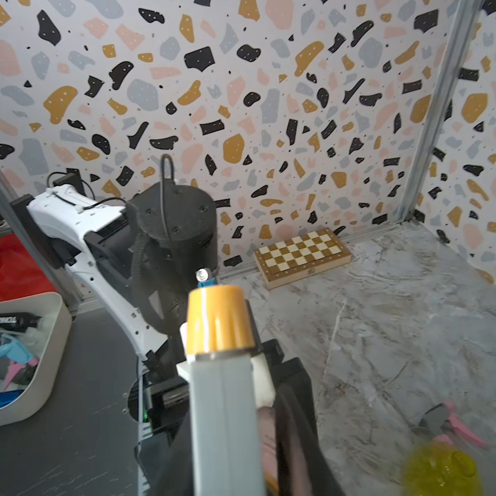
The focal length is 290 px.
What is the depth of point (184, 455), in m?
0.066
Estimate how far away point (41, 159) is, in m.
0.571
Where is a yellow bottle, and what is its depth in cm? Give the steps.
Position in the image: (439, 470)
Opposite edges: (404, 468), (476, 468)
Apparent size = 476 - 404 = 72 px
True size: about 9.8 cm
Distance from the camera = focal length * true size / apparent size = 290 * 9.8 / 72 = 39.5 cm
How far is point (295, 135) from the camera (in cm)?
70.1
